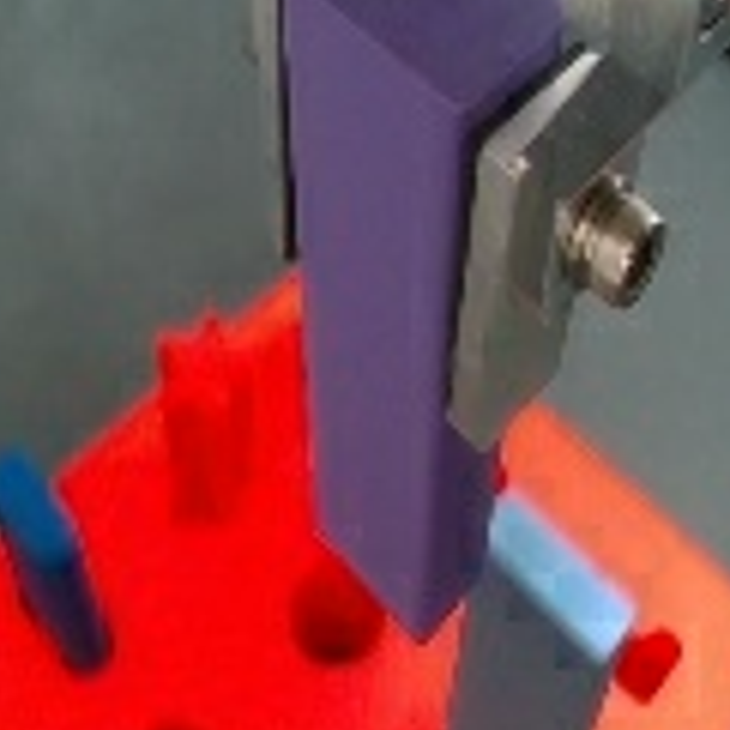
Is it point (x=81, y=521) or point (x=304, y=238) that's closer to the camera? point (x=304, y=238)
Work out how far point (x=618, y=268) is from the camera's viewpoint. Measure in meters. Roughly is fine. 0.11 m
Determine whether point (x=726, y=431) is positioned at a distance of less than 0.89 m from the camera. (yes/no) yes
Give the depth of point (x=672, y=714) relative to the camera. Measure in meters. Roughly is fine. 0.32 m
From the camera, how far is point (x=190, y=515)? Measure in meters. Roughly is fine. 0.35 m
